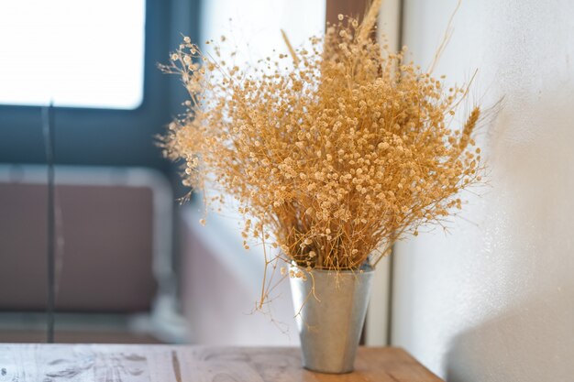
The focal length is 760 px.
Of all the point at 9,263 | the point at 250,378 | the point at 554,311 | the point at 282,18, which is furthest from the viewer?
the point at 9,263

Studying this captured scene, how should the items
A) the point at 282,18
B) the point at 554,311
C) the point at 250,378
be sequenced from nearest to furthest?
the point at 554,311 < the point at 250,378 < the point at 282,18

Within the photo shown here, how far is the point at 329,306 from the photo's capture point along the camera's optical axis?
3.67ft

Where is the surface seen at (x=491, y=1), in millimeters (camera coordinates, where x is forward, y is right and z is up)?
(1120, 302, 280)

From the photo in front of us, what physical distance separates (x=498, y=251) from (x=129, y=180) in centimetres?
297

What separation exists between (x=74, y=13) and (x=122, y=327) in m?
1.55

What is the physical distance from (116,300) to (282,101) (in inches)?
111

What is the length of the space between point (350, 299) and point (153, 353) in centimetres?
35

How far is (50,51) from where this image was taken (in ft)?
12.1

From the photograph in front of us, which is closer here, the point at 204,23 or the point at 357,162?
the point at 357,162

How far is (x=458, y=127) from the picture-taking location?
1.25 meters

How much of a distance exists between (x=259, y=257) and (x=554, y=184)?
1351mm

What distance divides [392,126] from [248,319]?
1.38m

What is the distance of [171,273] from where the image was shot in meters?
3.90

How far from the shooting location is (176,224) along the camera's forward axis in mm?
3920

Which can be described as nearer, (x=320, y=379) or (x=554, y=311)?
(x=554, y=311)

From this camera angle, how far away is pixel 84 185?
3619 millimetres

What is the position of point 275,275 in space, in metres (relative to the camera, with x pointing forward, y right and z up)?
(1.87, -0.03, -0.21)

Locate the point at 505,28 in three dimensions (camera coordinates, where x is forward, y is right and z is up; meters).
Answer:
(1.08, 0.31, 0.23)

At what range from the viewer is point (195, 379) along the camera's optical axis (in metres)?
1.11

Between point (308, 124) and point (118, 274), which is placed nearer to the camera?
point (308, 124)

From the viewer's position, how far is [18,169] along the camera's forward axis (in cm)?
367

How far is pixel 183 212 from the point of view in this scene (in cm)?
377
